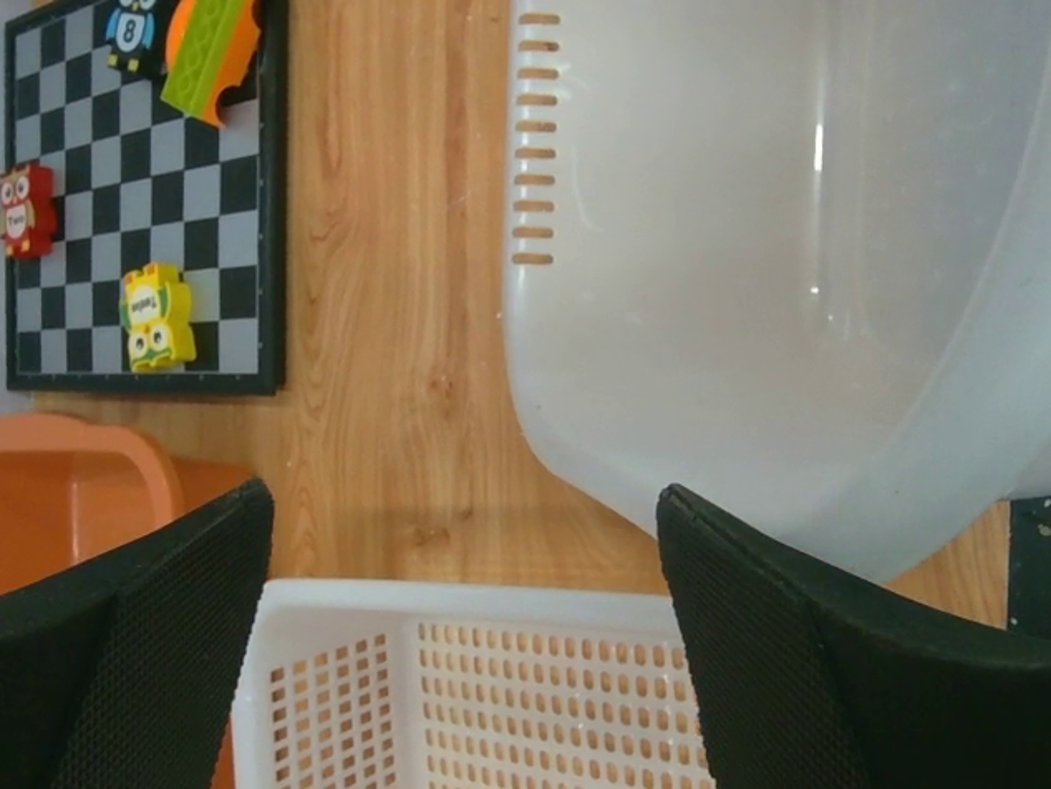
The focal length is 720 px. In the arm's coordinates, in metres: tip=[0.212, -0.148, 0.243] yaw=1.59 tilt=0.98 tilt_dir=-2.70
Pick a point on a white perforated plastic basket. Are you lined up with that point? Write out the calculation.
White perforated plastic basket: pixel (441, 688)
Going straight down, the gripper lands at: (716, 442)
Gap right in the picture ≈ -0.151 m
Gap up in the picture ≈ -0.152 m
Picture right, in the arm's axes = (cos(yaw), sin(yaw)) = (cos(1.59), sin(1.59)) = (-0.019, 1.000)
Picture up, in the arm's axes = (-sin(yaw), cos(yaw)) = (-1.000, -0.019)
Move = gap right × picture right + gap up × picture up = -0.151 × (-0.019, 1.000) + (-0.152) × (-1.000, -0.019) = (0.155, -0.148) m
Target = tip + move = (0.212, -0.148) + (0.155, -0.148) = (0.367, -0.296) m
Distance to move = √(0.155² + (-0.148)²) = 0.214 m
Lined up (within 0.02 m)? 0.214 ≥ 0.02, so no
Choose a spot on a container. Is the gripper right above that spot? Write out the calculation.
Container: pixel (833, 272)
Going straight down, the gripper lands at: (716, 442)
Gap right in the picture ≈ 0.050 m
Gap up in the picture ≈ 0.078 m
Picture right, in the arm's axes = (cos(yaw), sin(yaw)) = (cos(1.59), sin(1.59)) = (-0.019, 1.000)
Picture up, in the arm's axes = (-sin(yaw), cos(yaw)) = (-1.000, -0.019)
Move = gap right × picture right + gap up × picture up = 0.050 × (-0.019, 1.000) + 0.078 × (-1.000, -0.019) = (-0.079, 0.049) m
Target = tip + move = (0.212, -0.148) + (-0.079, 0.049) = (0.133, -0.099) m
Distance to move = √((-0.079)² + 0.049²) = 0.093 m
Lined up (within 0.02 m)? 0.093 ≥ 0.02, so no
